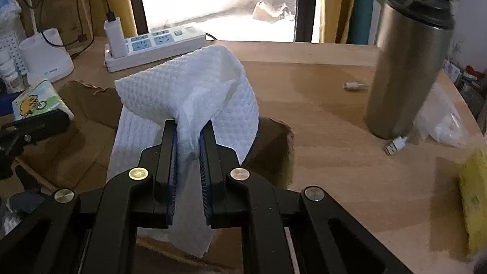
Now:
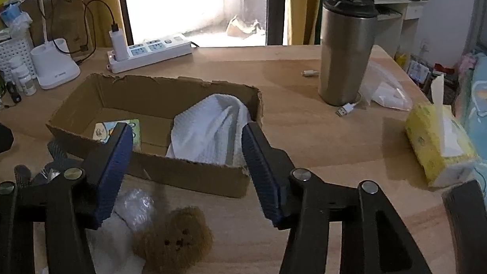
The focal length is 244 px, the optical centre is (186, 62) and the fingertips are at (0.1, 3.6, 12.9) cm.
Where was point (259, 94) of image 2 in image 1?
[290, 137]
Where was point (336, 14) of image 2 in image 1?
[404, 17]
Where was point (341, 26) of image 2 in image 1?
[407, 35]
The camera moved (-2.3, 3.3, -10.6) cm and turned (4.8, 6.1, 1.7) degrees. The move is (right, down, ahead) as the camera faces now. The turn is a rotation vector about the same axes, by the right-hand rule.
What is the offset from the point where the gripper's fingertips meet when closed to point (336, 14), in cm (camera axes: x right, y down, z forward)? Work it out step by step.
In image 1: (404, 17)
Lens distortion: too large to triangulate
Depth ~ 27.6 cm
Right of the camera ~ 19.9 cm
Down from the camera ~ -6.4 cm
From the fingertips = (right, down, depth) - fingertips = (19.9, -6.4, 27.6) - (0.1, 3.6, 12.9) = (19.8, -10.0, 14.7) cm
Between the fingers? no
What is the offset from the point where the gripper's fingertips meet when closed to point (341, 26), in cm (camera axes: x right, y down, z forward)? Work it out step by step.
In image 1: (407, 35)
Lens distortion: significant, but it mostly cancels in the depth
With the camera's turn undone = (407, 35) rotated by (-4.8, -6.1, -1.7) degrees = (362, 51)
Disparity in y = 51 - 26 = 25 px
Pixels from centre = 51 - 62 = -11 px
Depth = (focal length * move down - pixels from centre * move ahead) / disparity = (244 * 3.3 - (-11) * (-10.6)) / 25 = (805.2 - 116.6) / 25 = 688.6 / 25 = 27.5 cm
Right of the camera ~ 20.6 cm
Down from the camera ~ -4.9 cm
From the fingertips = (right, down, depth) - fingertips = (20.6, -4.9, 27.5) - (0.1, 3.6, 12.9) = (20.5, -8.5, 14.6) cm
Between the fingers? no
